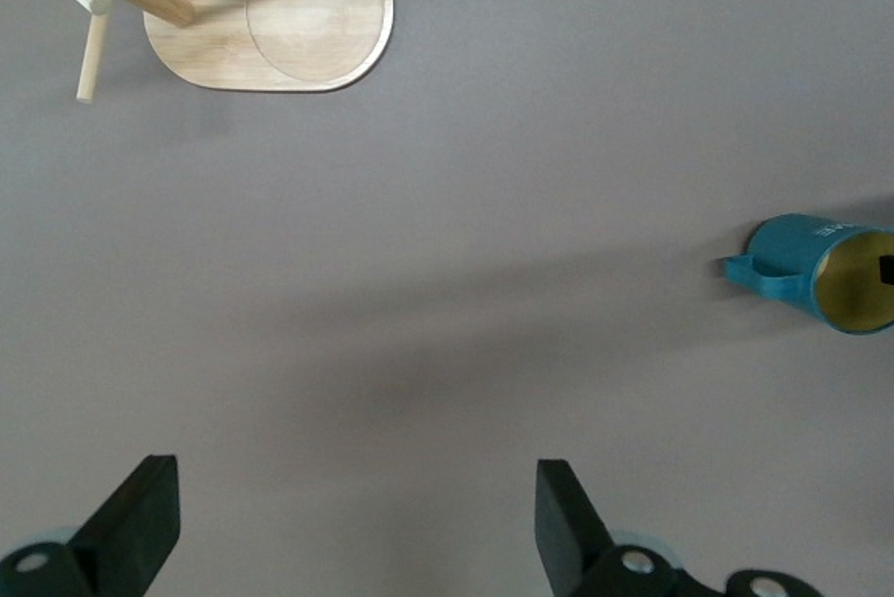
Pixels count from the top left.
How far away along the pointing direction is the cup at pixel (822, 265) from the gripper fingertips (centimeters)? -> 29.1 cm
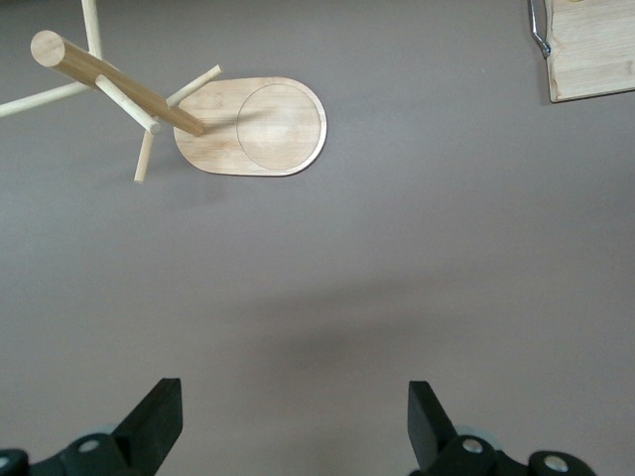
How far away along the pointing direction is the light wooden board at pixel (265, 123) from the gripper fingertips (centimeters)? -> 39.5 cm
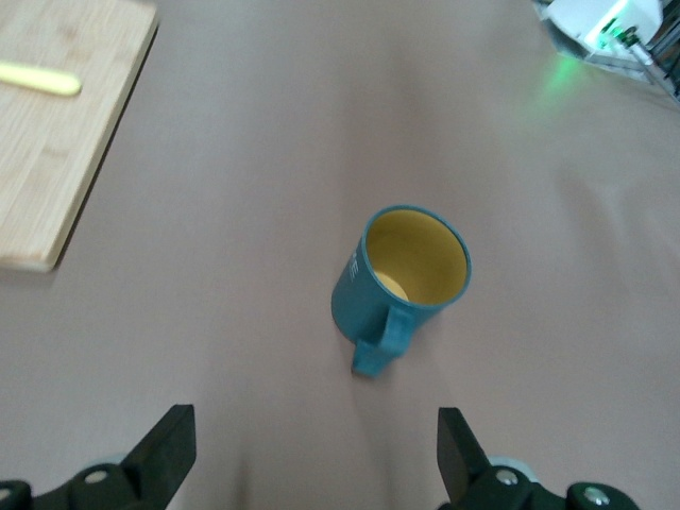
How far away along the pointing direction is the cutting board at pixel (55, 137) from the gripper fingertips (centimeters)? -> 18.4 cm
